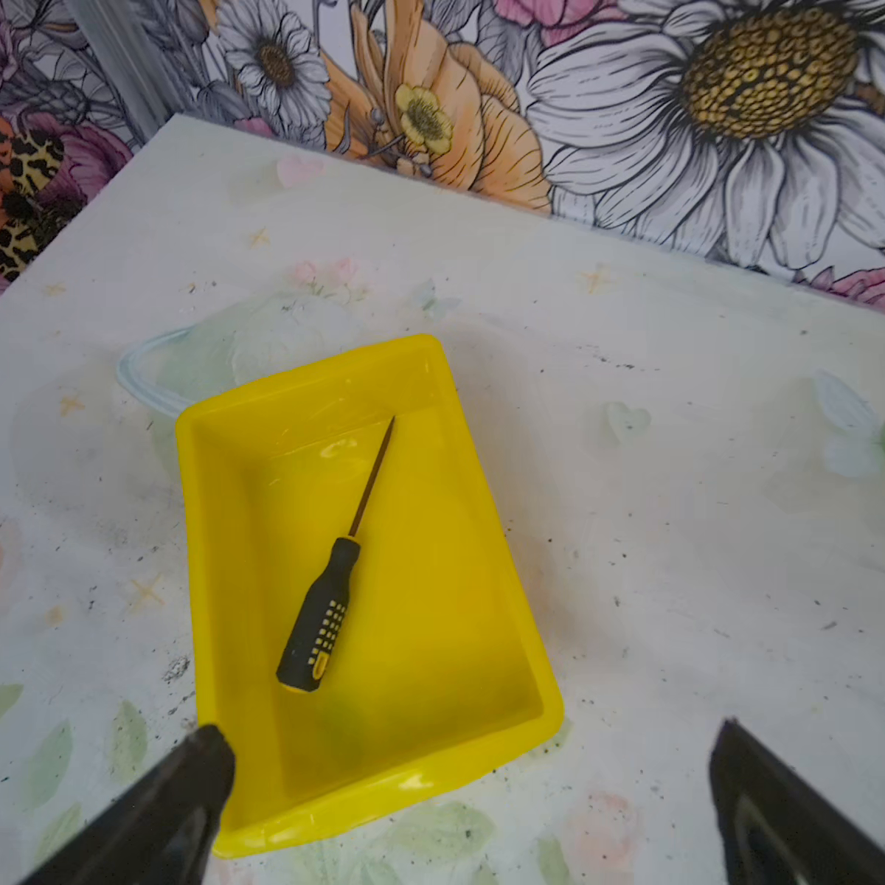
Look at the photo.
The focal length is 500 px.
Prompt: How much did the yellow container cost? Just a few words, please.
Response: Can't tell from the photo.

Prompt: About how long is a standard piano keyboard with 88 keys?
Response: A standard 88-key piano keyboard is about 1.2 metres (4 feet) long.

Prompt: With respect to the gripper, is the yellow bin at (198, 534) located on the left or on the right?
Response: left

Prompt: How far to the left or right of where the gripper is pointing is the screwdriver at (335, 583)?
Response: 3.3 inches left

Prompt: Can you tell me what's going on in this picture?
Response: A black-handled screwdriver lies in a yellow plastic tray on a pale, speckled surface with faded floral patterns, next to a backdrop of colourful illustrated flowers.

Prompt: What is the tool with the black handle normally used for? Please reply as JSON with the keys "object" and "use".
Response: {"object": "screwdriver", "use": "tightening and loosening screws"}

